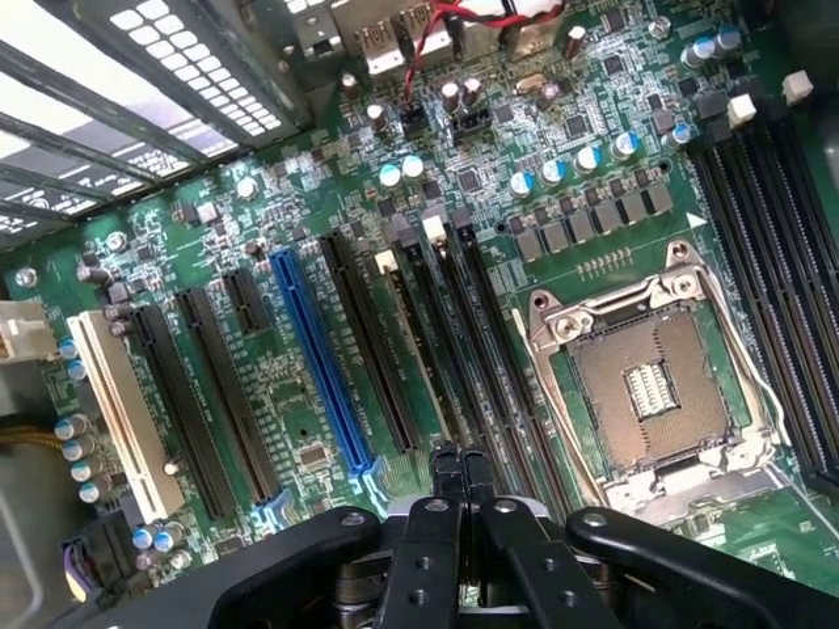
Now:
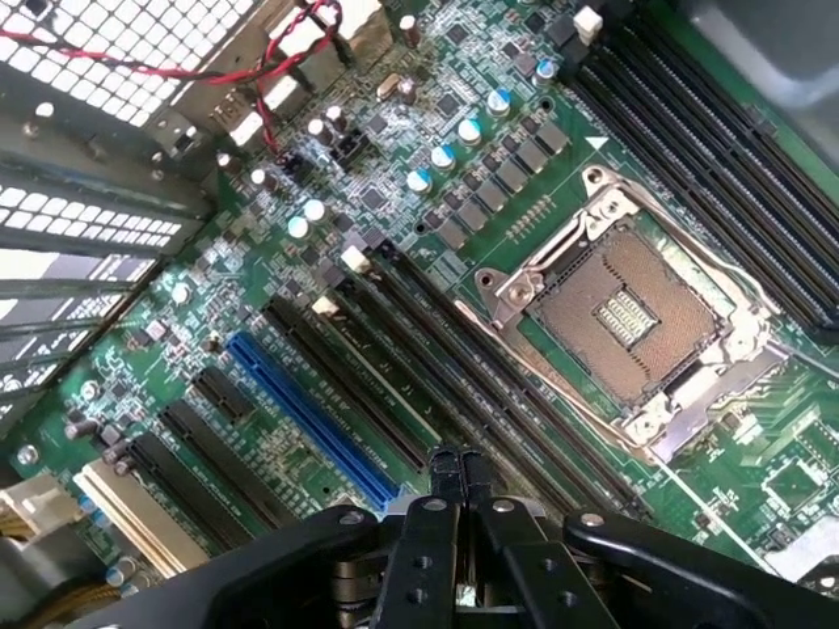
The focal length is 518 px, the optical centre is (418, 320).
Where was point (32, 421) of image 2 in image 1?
[43, 247]
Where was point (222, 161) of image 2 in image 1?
[346, 82]
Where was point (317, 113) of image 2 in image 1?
[453, 78]
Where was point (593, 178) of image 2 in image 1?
[676, 252]
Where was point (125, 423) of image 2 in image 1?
[136, 288]
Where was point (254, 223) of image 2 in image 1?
[347, 153]
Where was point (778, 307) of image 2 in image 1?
[789, 438]
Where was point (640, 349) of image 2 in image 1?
[650, 424]
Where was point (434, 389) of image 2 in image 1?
[448, 382]
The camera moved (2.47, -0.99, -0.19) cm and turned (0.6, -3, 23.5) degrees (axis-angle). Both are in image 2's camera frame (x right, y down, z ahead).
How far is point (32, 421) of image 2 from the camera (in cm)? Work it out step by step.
Same point in image 1: (43, 247)
Lens distortion: small
Without the rotation = (43, 247) rotated by (-0.6, 3, -23.5) degrees = (85, 399)
Parallax in x = 85 - 32 = 53 px
Pixels from centre = 85 - 418 = -333 px
Depth = (focal length * move right - pixels from centre * move ahead) / parallax = (518 * 2.47 - (-333) * (-0.19)) / 53 = (1279.46 - 63.27) / 53 = 1216.19 / 53 = 22.9 cm
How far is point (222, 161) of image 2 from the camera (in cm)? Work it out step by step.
Same point in image 1: (346, 82)
Lens distortion: small
Without the rotation = (346, 82) rotated by (-0.6, 3, -23.5) degrees = (287, 133)
Parallax in x = 287 - 222 = 65 px
Pixels from centre = 287 - 418 = -131 px
Depth = (focal length * move right - pixels from centre * move ahead) / parallax = (518 * 2.47 - (-131) * (-0.19)) / 65 = (1279.46 - 24.89) / 65 = 1254.57 / 65 = 19.3 cm
